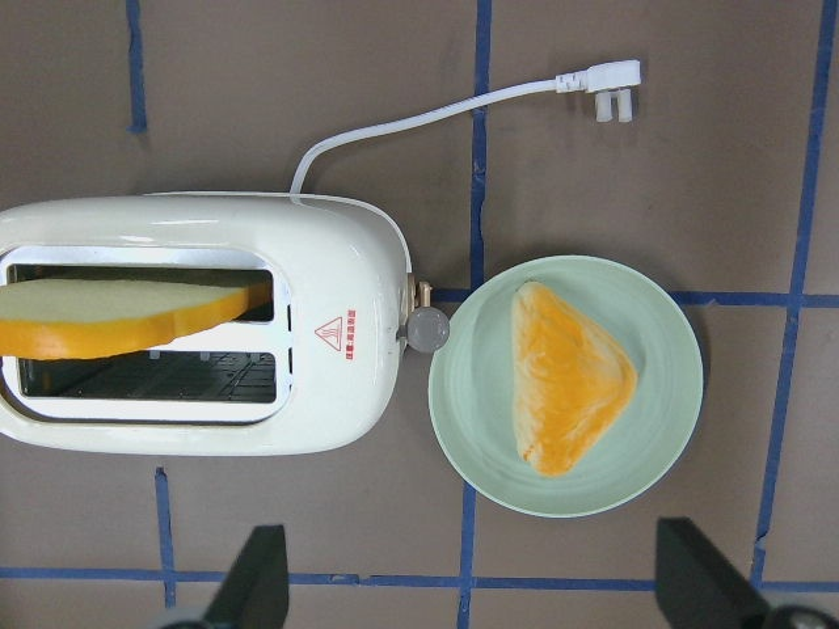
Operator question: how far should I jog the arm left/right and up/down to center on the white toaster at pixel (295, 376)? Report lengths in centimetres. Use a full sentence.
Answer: The end effector points straight at the white toaster at pixel (295, 376) after shifting 7.5 cm left and 1.1 cm up.
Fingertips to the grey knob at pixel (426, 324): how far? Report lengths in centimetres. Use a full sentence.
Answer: Measured at the fingertips, my distance to the grey knob at pixel (426, 324) is 16.4 cm.
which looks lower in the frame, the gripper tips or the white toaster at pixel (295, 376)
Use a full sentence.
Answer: The gripper tips are lower in the frame.
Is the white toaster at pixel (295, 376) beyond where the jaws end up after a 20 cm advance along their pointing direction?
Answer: No
